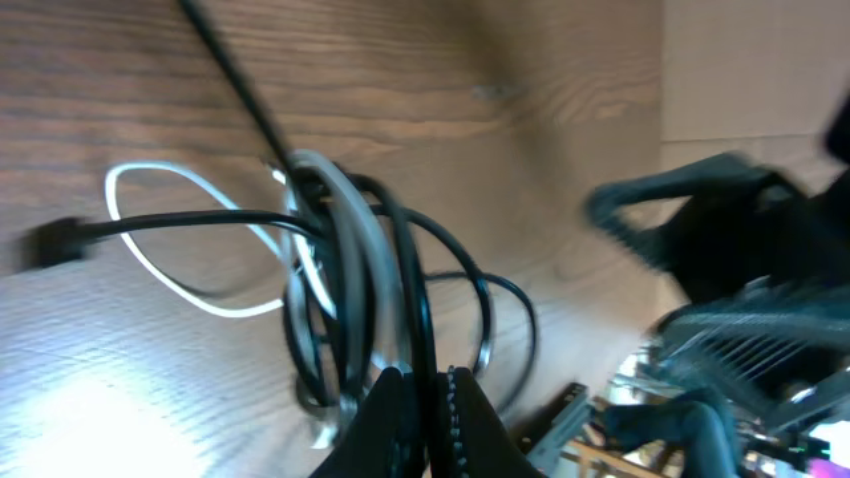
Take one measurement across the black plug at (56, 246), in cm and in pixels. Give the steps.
Actual size: about 2.2 cm
Edges: (51, 222), (60, 263)
Apparent size = sqrt((60 - 51)^2 + (263 - 222)^2) = 42 px
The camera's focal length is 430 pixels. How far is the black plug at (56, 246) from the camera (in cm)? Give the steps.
Distance from the camera = focal length * actual size / apparent size = 430 * 2.2 / 42 = 22.5 cm
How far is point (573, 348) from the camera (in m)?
0.647
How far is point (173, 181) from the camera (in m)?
0.256
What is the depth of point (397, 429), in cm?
7.1
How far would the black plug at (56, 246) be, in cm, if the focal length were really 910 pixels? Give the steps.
Distance from the camera = focal length * actual size / apparent size = 910 * 2.2 / 42 = 47.7 cm
